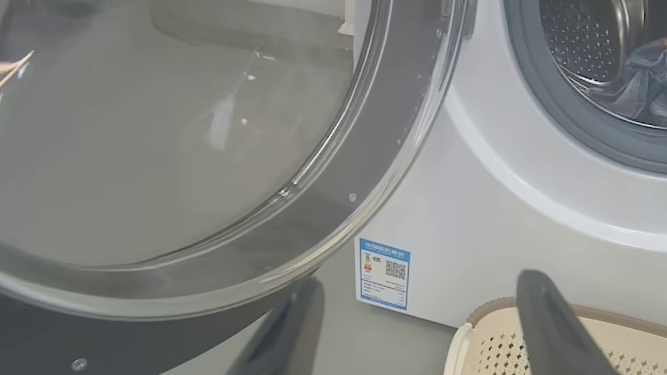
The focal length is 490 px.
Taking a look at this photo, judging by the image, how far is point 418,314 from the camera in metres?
0.607

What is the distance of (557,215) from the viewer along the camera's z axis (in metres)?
0.447

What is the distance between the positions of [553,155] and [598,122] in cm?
5.1

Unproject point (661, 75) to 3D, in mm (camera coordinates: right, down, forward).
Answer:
(298, -104, 400)

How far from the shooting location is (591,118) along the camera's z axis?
0.398 metres

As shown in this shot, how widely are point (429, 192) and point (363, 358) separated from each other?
23.4 centimetres

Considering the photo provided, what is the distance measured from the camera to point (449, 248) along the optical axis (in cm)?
52.4

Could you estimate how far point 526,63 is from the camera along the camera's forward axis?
1.306 feet

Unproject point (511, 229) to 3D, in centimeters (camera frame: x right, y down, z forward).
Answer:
(18.0, 4.3, 47.4)

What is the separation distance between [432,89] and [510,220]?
236 millimetres

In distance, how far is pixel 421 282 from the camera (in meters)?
0.573

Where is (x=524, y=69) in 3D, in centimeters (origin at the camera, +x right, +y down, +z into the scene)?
(16.3, -10.2, 40.1)

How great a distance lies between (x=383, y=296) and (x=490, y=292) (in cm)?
14.1

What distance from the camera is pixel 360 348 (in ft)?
1.981

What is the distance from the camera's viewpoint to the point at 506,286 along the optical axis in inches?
20.49

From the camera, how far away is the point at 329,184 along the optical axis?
303 millimetres
